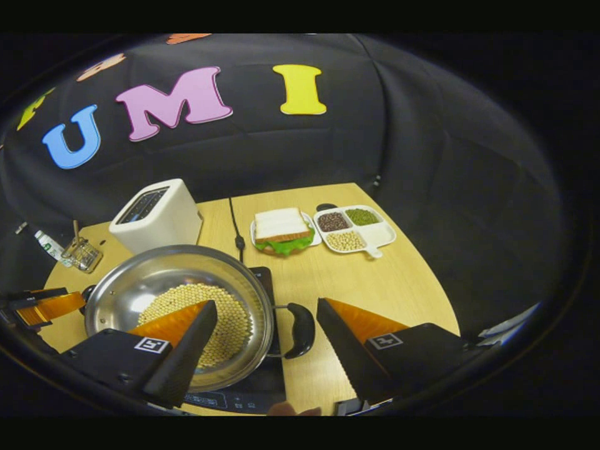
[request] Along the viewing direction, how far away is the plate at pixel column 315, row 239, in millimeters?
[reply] roughly 370 mm
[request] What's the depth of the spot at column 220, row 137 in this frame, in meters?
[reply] roughly 0.471 m
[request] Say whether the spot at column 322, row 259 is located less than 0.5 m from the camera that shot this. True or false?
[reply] true
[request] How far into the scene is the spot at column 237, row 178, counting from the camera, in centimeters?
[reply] roughly 59.4 cm
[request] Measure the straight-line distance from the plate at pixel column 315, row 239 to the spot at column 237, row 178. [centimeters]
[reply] roughly 38.9 cm
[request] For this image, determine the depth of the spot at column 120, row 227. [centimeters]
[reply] roughly 20.7 cm
